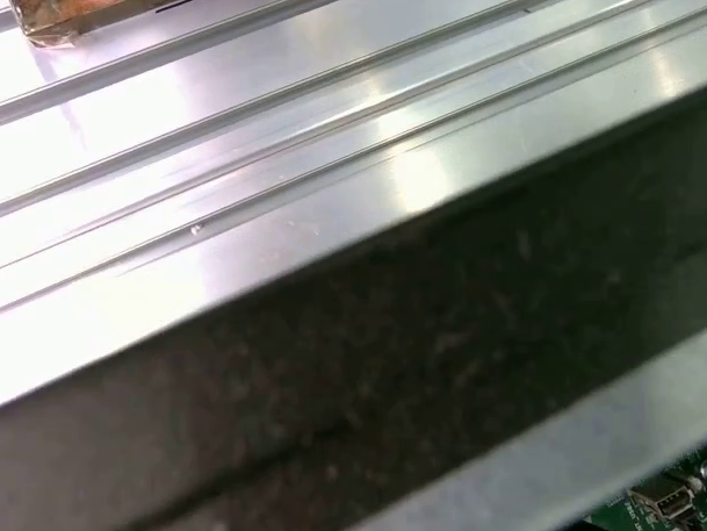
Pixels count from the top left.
larger camera distance the spot at 189,81 or the spot at 605,521:
the spot at 189,81
the spot at 246,174 distance from lens:
20 cm
the spot at 129,217 observed depth:
19 cm
sensor-to-spot at 229,295 distance:
19 cm
the spot at 404,115 camera range:
21 cm
line length the spot at 129,217 to the spot at 464,94:
16 cm
distance from the spot at 229,295 to the spot at 404,115:
11 cm
